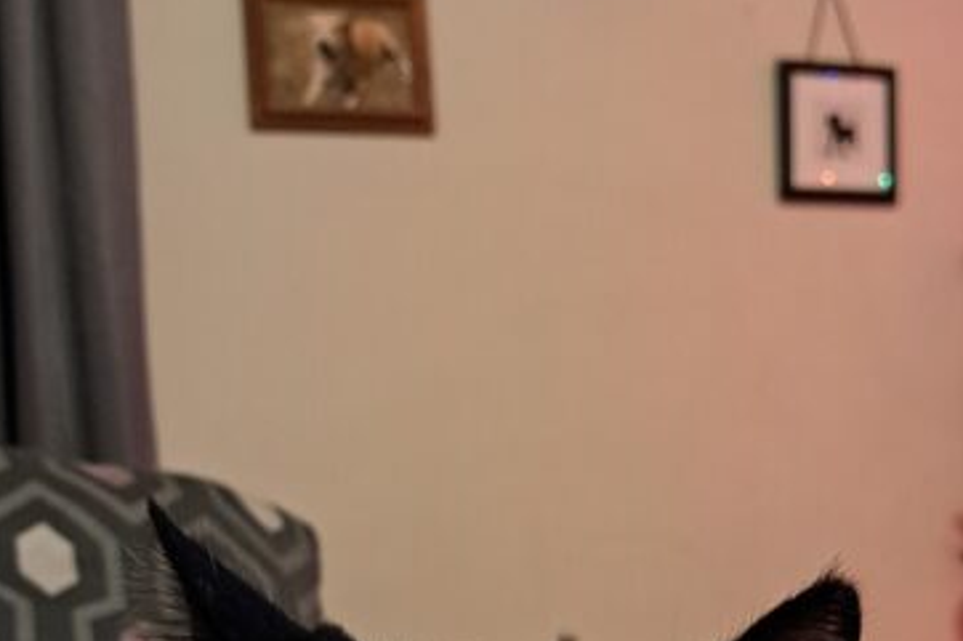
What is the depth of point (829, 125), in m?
2.355
